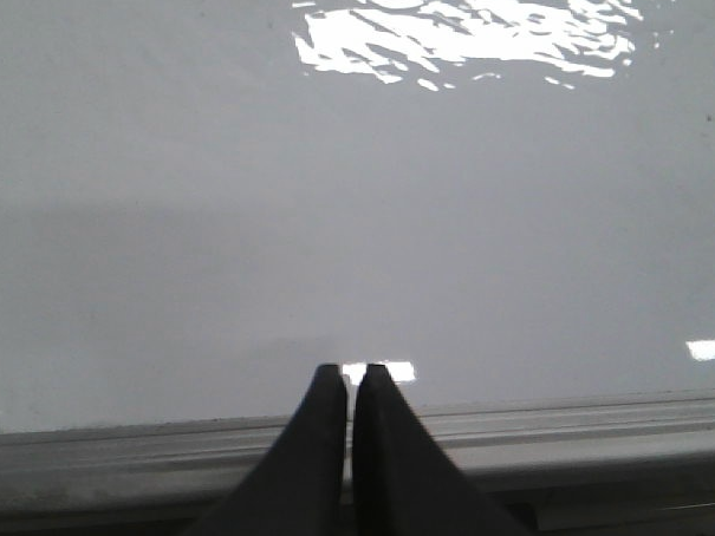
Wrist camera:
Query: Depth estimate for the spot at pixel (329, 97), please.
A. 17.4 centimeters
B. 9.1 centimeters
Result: A. 17.4 centimeters
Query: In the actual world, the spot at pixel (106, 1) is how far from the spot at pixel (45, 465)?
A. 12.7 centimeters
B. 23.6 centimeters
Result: A. 12.7 centimeters
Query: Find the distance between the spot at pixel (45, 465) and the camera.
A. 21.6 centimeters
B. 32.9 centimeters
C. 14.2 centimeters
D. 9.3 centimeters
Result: C. 14.2 centimeters
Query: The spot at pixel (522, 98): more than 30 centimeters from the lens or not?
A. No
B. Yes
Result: A. No
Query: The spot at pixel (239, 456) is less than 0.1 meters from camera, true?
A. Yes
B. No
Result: B. No
